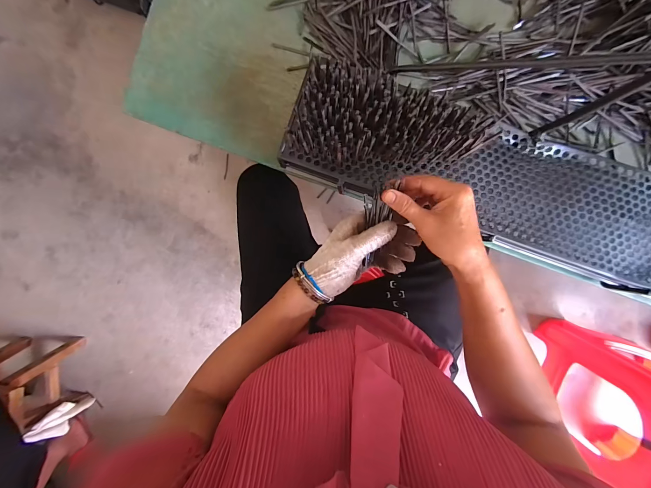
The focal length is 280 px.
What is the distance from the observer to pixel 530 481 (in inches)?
7.99

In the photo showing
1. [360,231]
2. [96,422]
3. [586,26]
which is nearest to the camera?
[360,231]

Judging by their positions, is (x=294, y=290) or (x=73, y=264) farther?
(x=73, y=264)

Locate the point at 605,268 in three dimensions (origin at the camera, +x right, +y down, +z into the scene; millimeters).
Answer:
(373, 33, 378)

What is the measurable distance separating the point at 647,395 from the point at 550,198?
0.744 m

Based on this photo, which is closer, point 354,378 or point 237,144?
point 354,378

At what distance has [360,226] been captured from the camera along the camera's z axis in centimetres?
34.4

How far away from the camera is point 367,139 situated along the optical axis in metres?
0.351

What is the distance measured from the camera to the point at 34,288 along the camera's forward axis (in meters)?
1.214

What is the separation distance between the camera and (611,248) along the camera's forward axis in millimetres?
375

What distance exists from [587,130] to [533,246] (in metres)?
0.222

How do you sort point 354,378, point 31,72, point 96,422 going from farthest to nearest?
1. point 96,422
2. point 31,72
3. point 354,378

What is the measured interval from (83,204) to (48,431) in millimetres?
841

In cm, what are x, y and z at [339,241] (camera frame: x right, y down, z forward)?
(1.7, -0.2, 33.3)

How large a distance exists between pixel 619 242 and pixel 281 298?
0.446 metres

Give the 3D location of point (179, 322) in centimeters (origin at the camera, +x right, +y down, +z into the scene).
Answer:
(-58.4, 31.5, 113.6)

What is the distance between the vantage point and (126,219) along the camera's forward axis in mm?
1118

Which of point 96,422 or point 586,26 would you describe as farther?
point 96,422

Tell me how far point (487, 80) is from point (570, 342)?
983 mm

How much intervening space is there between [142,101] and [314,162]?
30.9cm

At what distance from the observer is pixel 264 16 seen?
0.457 m

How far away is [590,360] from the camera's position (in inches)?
34.68

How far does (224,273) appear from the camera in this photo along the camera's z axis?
3.637 feet
